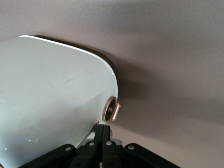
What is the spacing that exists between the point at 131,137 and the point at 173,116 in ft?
0.346

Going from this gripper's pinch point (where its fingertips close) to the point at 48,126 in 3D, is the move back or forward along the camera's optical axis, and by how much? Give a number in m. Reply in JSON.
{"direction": "back", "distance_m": 0.044}

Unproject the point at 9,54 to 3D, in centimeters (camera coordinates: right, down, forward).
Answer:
(-13.7, -4.0, 17.5)

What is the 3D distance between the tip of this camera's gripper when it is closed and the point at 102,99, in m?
0.037

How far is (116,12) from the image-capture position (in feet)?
0.556

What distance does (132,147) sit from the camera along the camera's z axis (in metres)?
0.103

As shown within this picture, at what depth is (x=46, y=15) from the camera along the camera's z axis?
0.728ft

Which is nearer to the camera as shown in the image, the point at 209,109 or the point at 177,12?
the point at 177,12

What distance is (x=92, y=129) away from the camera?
0.162m

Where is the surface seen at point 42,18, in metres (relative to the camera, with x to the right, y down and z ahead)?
(-0.121, -0.113, 0.229)

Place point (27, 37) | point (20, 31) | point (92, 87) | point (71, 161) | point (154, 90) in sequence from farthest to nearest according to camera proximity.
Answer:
point (20, 31) → point (27, 37) → point (154, 90) → point (92, 87) → point (71, 161)

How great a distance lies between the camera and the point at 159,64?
6.95 inches

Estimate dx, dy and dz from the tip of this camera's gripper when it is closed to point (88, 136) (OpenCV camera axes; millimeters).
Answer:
(-19, 8, 3)

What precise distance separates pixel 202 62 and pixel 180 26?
49 mm

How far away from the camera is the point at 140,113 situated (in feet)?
0.764

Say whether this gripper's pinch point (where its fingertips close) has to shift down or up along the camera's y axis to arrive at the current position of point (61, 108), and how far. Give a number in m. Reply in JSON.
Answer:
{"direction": "up", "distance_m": 0.031}

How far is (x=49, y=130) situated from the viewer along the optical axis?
0.366ft

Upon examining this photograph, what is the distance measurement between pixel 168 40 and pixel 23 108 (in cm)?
16.3

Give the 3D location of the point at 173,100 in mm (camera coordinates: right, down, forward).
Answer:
(86, 23, 191)

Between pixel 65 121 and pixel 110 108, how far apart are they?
3.12 inches

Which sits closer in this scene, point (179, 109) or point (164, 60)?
point (164, 60)

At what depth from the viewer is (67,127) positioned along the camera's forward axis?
0.124 metres

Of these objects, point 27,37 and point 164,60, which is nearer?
point 164,60

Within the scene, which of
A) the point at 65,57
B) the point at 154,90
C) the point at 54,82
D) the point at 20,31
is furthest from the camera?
the point at 20,31

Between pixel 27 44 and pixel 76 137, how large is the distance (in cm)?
16.5

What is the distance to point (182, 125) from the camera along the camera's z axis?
0.205m

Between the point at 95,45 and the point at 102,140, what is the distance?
14.1 cm
